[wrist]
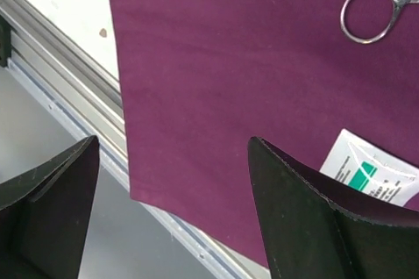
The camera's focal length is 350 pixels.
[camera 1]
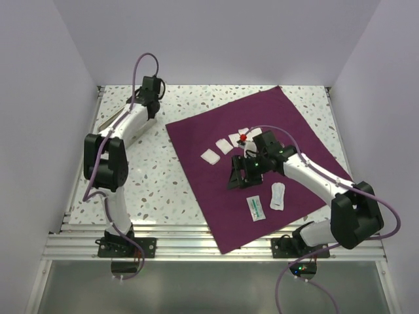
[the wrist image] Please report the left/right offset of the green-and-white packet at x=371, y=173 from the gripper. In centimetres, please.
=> right 11.2
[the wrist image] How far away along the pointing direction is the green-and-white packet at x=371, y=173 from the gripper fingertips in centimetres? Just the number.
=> 1.2
